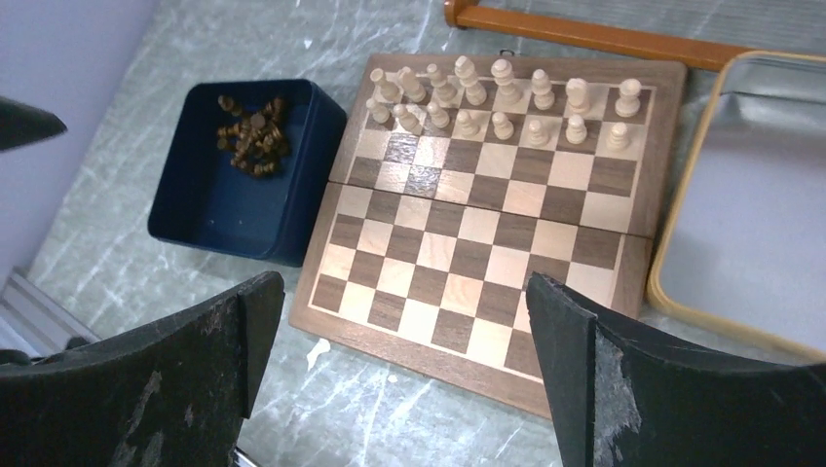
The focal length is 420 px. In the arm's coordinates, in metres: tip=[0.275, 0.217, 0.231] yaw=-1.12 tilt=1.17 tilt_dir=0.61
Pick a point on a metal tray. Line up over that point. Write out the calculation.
Metal tray: pixel (738, 269)
Spot straight below the gripper: (506, 320)
Error right in the picture ≈ 0.163 m
Error up in the picture ≈ 0.032 m
Picture right, in the arm's axes = (cos(yaw), sin(yaw)) = (cos(-1.12), sin(-1.12)) = (0.436, -0.900)
Picture up, in the arm's axes = (-sin(yaw), cos(yaw)) = (0.900, 0.436)
Move = error right × picture right + error up × picture up = 0.163 × (0.436, -0.900) + 0.032 × (0.900, 0.436) = (0.100, -0.133) m
New position = tip + move = (0.275, 0.217) + (0.100, -0.133) = (0.375, 0.084) m
Length of the move = √(0.100² + (-0.133)²) = 0.166 m
Already lined up (within 0.02 m)? 0.166 ≥ 0.02, so no
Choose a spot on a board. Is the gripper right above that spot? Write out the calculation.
Board: pixel (457, 211)
Spot straight below the gripper: (506, 320)
Error right in the picture ≈ -0.037 m
Error up in the picture ≈ 0.092 m
Picture right, in the arm's axes = (cos(yaw), sin(yaw)) = (cos(-1.12), sin(-1.12)) = (0.436, -0.900)
Picture up, in the arm's axes = (-sin(yaw), cos(yaw)) = (0.900, 0.436)
Move = error right × picture right + error up × picture up = -0.037 × (0.436, -0.900) + 0.092 × (0.900, 0.436) = (0.067, 0.073) m
New position = tip + move = (0.275, 0.217) + (0.067, 0.073) = (0.342, 0.290) m
Length of the move = √(0.067² + 0.073²) = 0.099 m
Lined up (within 0.02 m)? 0.099 ≥ 0.02, so no
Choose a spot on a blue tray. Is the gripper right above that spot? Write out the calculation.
Blue tray: pixel (231, 213)
Spot straight below the gripper: (506, 320)
Error right in the picture ≈ -0.316 m
Error up in the picture ≈ 0.130 m
Picture right, in the arm's axes = (cos(yaw), sin(yaw)) = (cos(-1.12), sin(-1.12)) = (0.436, -0.900)
Picture up, in the arm's axes = (-sin(yaw), cos(yaw)) = (0.900, 0.436)
Move = error right × picture right + error up × picture up = -0.316 × (0.436, -0.900) + 0.130 × (0.900, 0.436) = (-0.021, 0.341) m
New position = tip + move = (0.275, 0.217) + (-0.021, 0.341) = (0.254, 0.558) m
Length of the move = √((-0.021)² + 0.341²) = 0.342 m
Lined up (within 0.02 m)? 0.342 ≥ 0.02, so no
